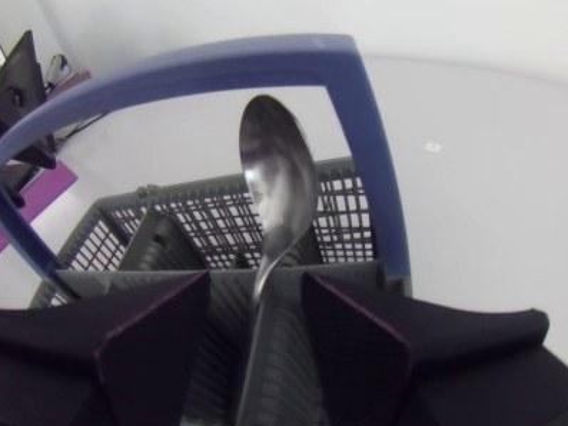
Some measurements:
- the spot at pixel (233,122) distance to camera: 53.9 centimeters
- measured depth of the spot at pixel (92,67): 170.5 centimeters
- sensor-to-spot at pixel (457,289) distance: 22.5 centimeters
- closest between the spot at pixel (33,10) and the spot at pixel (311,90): the spot at pixel (311,90)
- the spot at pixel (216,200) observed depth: 21.8 centimeters
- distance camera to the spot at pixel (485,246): 24.1 centimeters
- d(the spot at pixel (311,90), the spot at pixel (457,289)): 43.0 centimeters
